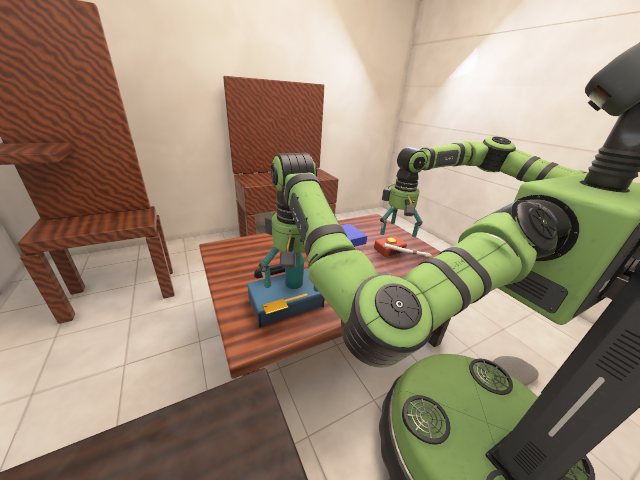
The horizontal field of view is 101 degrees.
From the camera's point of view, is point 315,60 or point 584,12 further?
point 315,60

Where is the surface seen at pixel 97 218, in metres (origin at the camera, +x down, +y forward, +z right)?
(-0.110, 1.350, -1.137)

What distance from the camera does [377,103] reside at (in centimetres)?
239.7

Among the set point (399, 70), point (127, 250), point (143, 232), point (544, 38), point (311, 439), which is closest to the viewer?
point (311, 439)

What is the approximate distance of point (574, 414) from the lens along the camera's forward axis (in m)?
0.533

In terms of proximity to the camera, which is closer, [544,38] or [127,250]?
[544,38]

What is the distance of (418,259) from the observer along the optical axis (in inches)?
47.52

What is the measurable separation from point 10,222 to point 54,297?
2.662 feet

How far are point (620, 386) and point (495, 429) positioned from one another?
0.447 m

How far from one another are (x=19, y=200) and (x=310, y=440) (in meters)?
2.106

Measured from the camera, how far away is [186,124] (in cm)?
179.8

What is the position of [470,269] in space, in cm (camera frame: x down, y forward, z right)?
(3.9, 34.7, 19.8)

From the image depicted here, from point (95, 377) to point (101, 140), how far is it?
3.487 ft

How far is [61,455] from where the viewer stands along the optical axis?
425 millimetres

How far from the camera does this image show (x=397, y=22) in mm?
2149

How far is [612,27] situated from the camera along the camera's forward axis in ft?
4.221

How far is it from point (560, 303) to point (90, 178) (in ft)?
5.965

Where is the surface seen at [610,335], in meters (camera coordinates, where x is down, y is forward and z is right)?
(0.168, 0.464, 0.510)

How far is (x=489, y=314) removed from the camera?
1569mm

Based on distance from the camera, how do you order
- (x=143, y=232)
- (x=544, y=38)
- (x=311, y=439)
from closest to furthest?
(x=311, y=439) → (x=143, y=232) → (x=544, y=38)

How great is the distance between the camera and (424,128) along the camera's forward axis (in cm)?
233.4

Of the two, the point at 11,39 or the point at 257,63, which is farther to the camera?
the point at 257,63

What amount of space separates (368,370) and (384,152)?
7.028 ft
